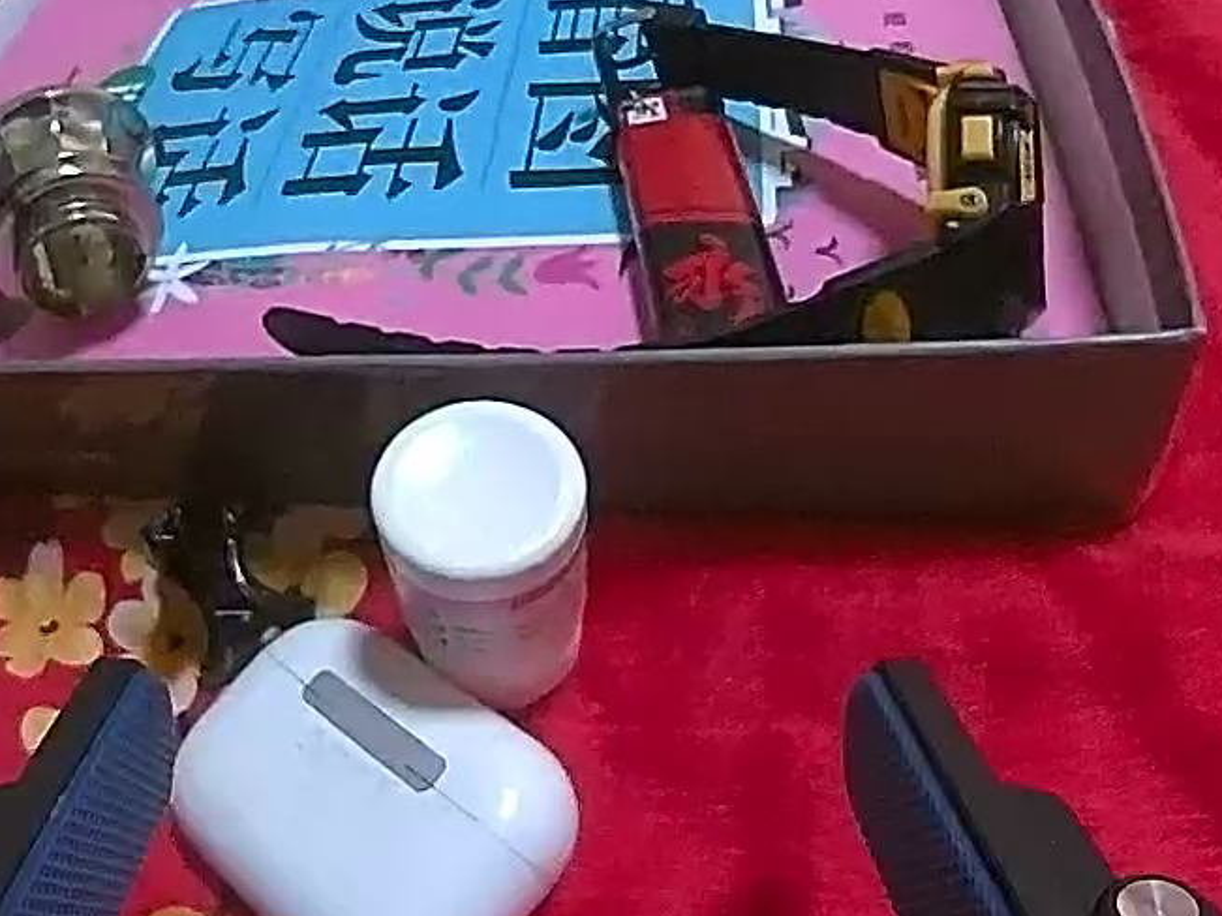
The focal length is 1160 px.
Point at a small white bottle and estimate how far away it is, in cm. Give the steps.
Pixel: (485, 522)
Opposite edges: (383, 558), (586, 558)
Apparent span = 586 - 383 = 203 px
Physical span ≈ 2.5 cm
Distance from the camera = focal length * physical span / apparent span = 1160 * 2.5 / 203 = 14.3 cm
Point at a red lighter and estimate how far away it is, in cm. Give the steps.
Pixel: (691, 231)
Opposite edges: (624, 225), (755, 200)
Apparent span = sqrt((755 - 624)^2 + (225 - 200)^2) = 133 px
Physical span ≈ 2.4 cm
Distance from the camera = focal length * physical span / apparent span = 1160 * 2.4 / 133 = 20.9 cm
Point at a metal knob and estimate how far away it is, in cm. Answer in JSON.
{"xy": [62, 213], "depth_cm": 21.2}
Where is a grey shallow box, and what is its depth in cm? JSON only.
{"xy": [916, 466], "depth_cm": 16.3}
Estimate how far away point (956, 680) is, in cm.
15.4
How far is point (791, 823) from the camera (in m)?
0.15
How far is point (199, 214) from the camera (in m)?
0.25
